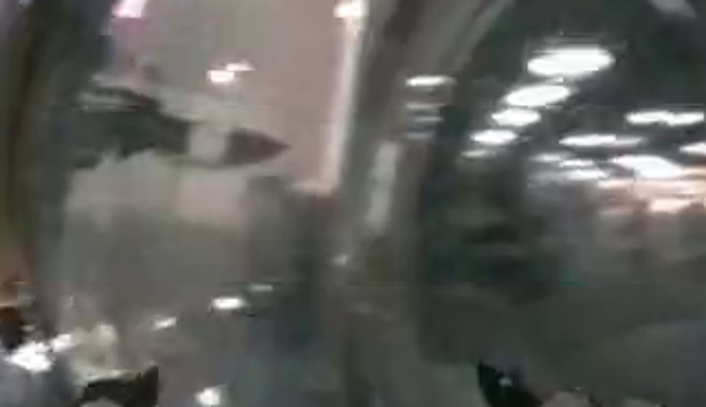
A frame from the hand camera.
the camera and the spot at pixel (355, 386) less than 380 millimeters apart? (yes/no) yes
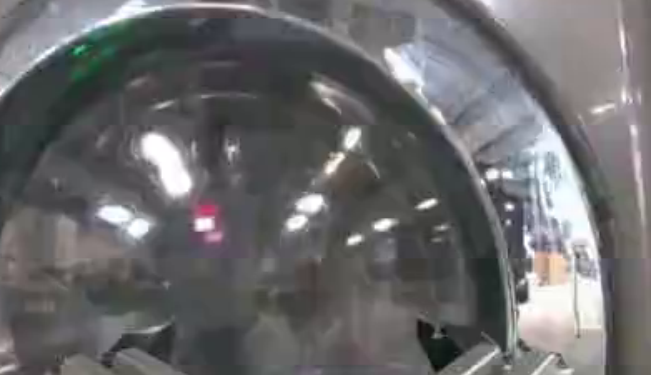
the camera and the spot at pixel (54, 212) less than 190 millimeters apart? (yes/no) no
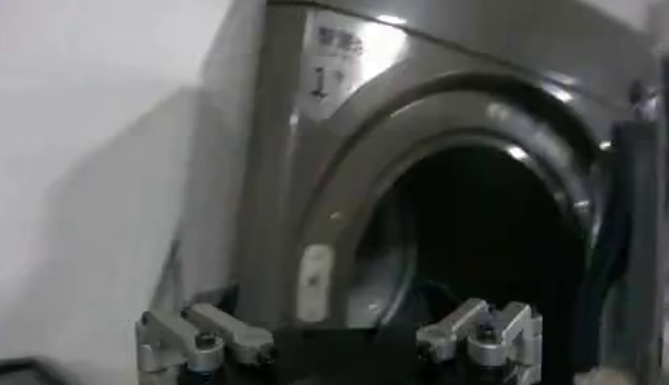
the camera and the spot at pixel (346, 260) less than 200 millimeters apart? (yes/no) no
